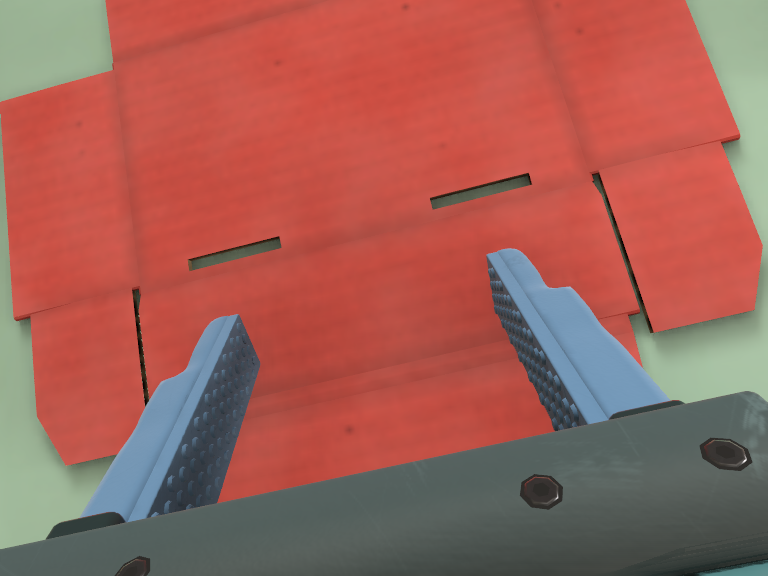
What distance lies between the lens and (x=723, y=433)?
0.187 feet

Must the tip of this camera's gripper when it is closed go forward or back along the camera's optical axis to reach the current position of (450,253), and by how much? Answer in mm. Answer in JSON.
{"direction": "forward", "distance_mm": 23}

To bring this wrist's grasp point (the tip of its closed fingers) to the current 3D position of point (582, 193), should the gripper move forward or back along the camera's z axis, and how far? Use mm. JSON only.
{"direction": "forward", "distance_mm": 21}

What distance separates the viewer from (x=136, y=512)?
8.7cm

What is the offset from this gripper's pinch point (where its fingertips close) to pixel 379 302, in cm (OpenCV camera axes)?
(0.3, -0.2, 2.3)

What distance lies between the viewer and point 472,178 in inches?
7.06

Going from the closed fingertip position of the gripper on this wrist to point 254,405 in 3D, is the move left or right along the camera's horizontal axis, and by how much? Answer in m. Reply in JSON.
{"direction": "left", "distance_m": 0.041}

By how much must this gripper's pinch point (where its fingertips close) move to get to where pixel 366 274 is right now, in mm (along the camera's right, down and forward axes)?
(-1, -12, 25)

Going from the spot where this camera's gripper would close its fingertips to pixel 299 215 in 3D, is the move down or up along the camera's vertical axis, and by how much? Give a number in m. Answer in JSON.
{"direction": "up", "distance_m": 0.035}

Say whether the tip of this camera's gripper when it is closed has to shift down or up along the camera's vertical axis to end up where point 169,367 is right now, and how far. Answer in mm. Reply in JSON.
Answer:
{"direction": "down", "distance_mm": 22}

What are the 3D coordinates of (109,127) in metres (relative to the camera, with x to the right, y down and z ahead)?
(-0.114, -0.067, 0.202)

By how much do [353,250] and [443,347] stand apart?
4.8 cm

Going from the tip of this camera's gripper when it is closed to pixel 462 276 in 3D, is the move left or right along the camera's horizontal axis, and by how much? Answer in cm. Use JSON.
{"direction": "right", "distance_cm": 3.3}

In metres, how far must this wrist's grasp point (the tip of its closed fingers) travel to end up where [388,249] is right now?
0.034

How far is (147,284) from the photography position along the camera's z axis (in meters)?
0.187

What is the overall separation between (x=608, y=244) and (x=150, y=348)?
0.170m

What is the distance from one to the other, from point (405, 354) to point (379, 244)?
0.041 meters

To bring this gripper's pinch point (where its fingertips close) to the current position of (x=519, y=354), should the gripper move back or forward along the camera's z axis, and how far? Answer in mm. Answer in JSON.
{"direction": "back", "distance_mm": 27}

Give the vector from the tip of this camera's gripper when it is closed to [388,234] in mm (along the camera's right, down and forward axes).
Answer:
(7, -27, 27)

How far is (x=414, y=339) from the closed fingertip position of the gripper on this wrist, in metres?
0.027
